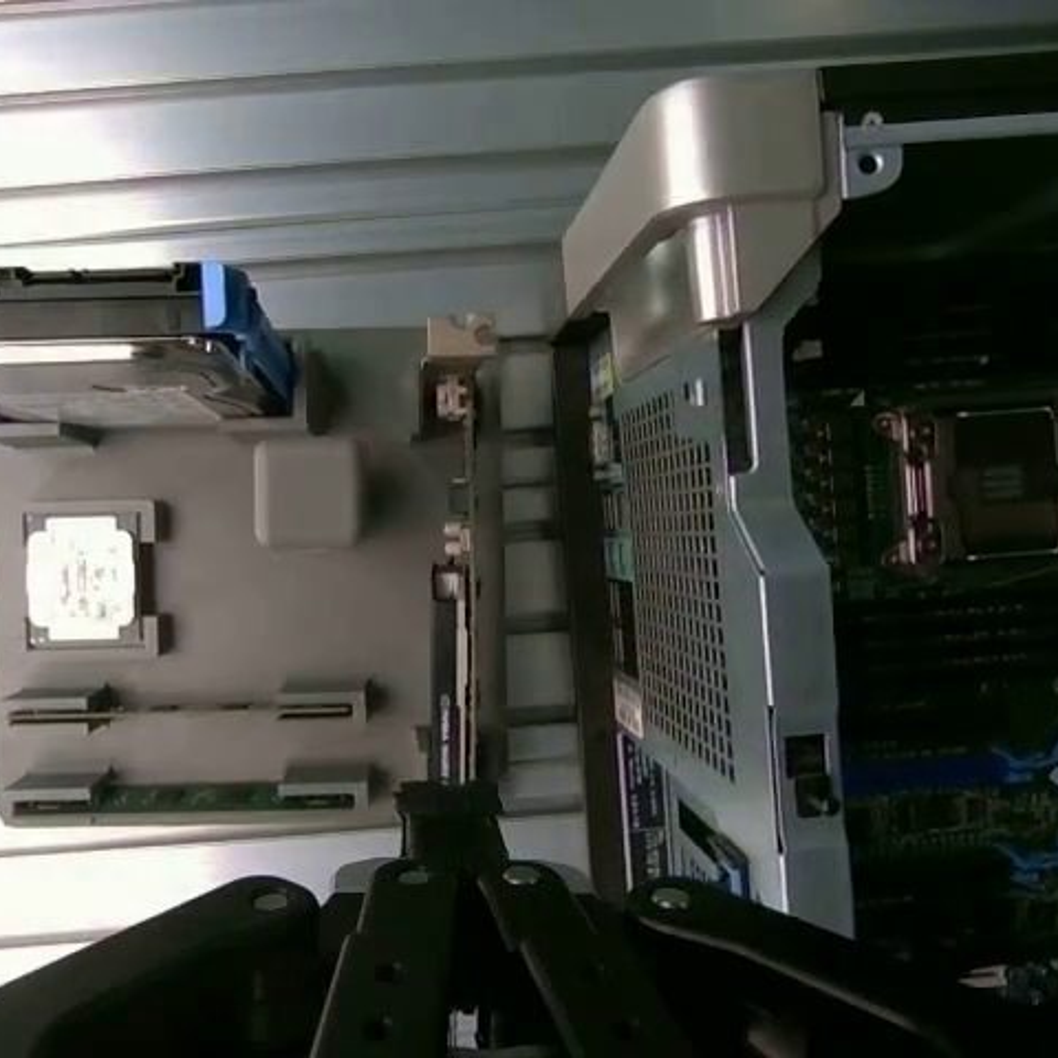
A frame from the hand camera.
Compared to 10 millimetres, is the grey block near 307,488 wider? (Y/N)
Y
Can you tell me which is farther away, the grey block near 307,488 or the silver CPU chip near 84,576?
the silver CPU chip
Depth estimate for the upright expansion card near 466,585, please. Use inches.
11.5 inches
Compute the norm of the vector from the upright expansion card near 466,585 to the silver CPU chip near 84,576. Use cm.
16.0 centimetres
